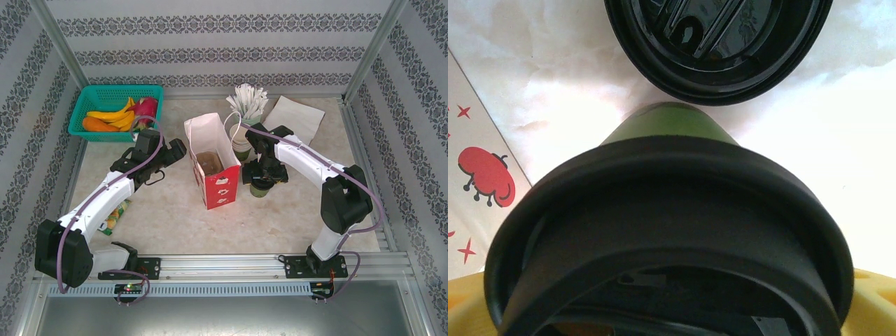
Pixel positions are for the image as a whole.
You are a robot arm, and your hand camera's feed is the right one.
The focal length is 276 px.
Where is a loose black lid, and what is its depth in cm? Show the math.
Pixel: (717, 49)
Opposite edges: (625, 52), (807, 52)
Apparent size = 807 − 625 = 182 px
True size ≈ 7.6 cm
Distance from the camera = focal length × true size ÷ apparent size = 276 × 7.6 ÷ 182 = 11.5 cm
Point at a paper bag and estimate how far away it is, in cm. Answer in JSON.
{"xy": [476, 168], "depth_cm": 14.2}
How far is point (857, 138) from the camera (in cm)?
16.1
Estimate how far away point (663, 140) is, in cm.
5.9
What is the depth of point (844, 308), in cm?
7.3
